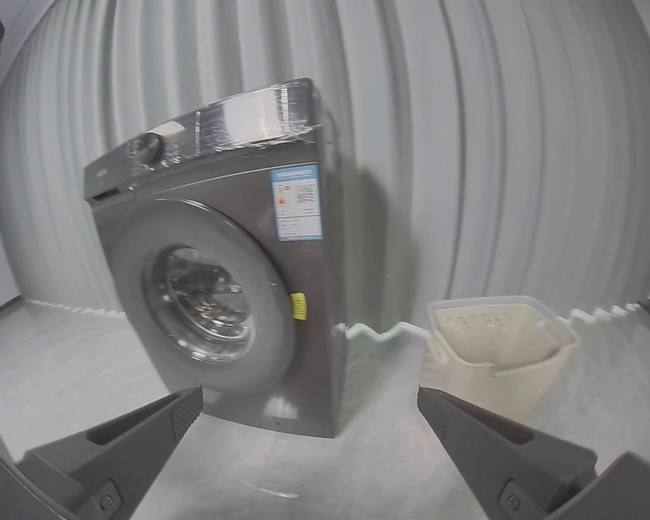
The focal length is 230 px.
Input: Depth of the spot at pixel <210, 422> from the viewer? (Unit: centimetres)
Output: 61
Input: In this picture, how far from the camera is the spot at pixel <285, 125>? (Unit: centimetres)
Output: 29
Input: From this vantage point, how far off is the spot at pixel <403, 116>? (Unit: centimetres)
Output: 74
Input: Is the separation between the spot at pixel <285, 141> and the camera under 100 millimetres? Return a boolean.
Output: False
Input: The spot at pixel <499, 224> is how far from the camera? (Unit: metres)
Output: 0.81
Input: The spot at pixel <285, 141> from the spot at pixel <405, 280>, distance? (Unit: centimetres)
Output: 80
